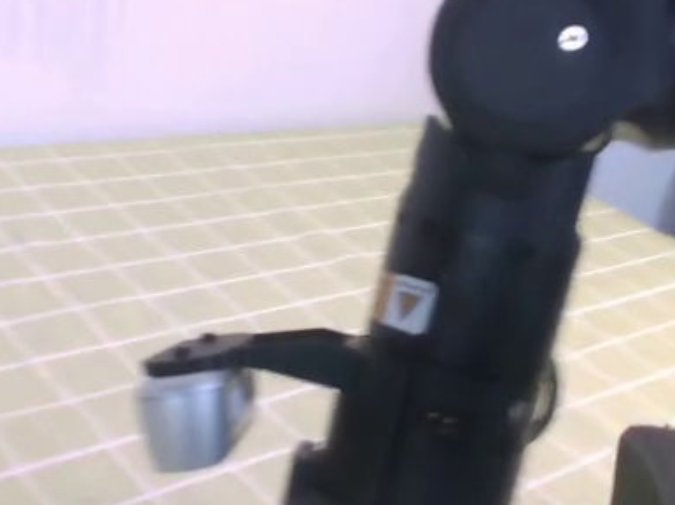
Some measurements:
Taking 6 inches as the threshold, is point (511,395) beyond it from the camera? Yes
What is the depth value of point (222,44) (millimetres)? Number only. 811
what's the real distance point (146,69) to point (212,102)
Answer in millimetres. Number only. 71
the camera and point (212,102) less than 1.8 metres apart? Yes
